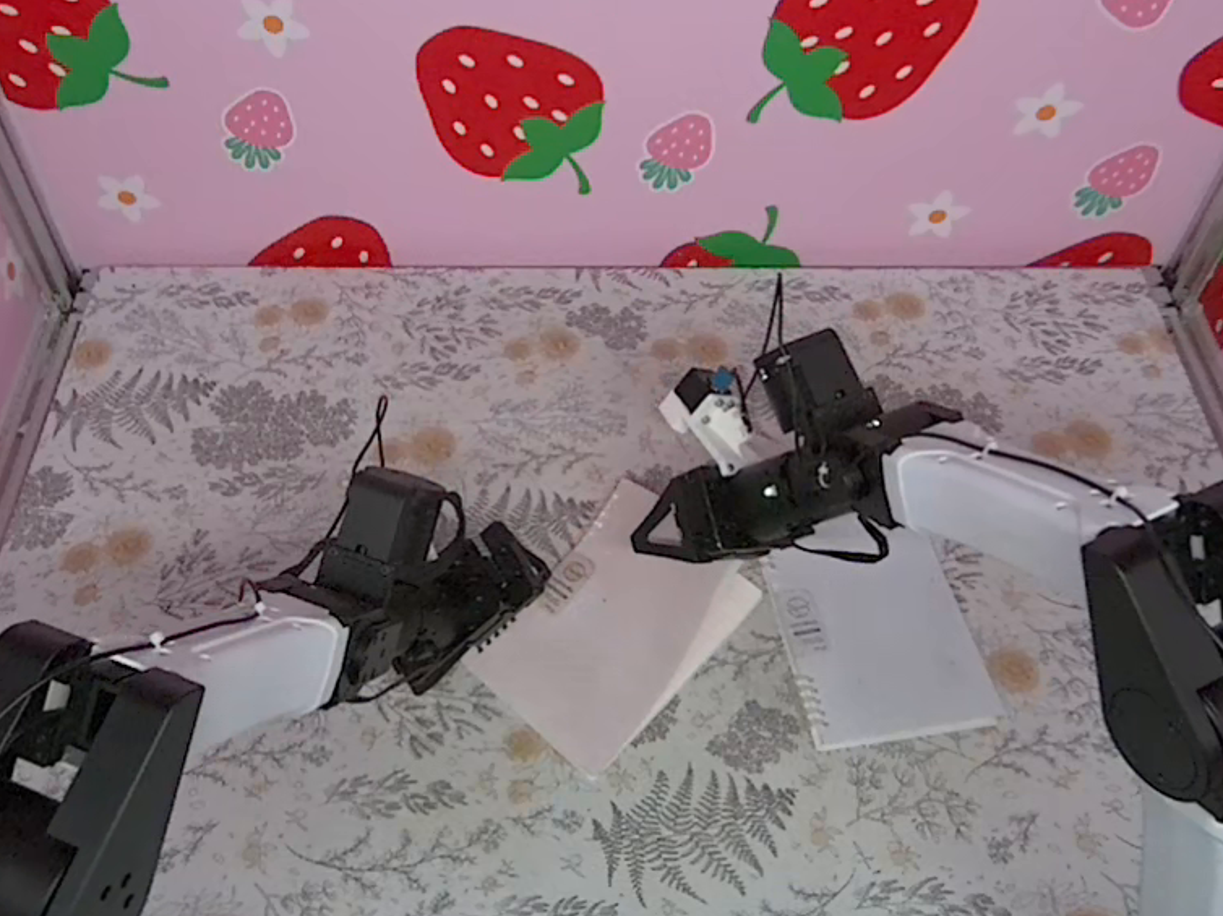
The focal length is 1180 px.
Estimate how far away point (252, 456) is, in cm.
109.3
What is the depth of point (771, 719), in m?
0.931
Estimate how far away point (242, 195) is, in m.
1.193
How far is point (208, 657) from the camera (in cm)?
55.8
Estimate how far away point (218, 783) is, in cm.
89.8
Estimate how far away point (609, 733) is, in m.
0.918
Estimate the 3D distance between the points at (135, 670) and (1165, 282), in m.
1.135
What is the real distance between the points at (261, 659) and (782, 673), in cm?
49.3
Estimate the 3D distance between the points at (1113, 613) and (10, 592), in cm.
85.7
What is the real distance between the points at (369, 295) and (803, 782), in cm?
63.6
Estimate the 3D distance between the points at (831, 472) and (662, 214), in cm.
51.8
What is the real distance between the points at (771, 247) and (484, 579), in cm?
56.1
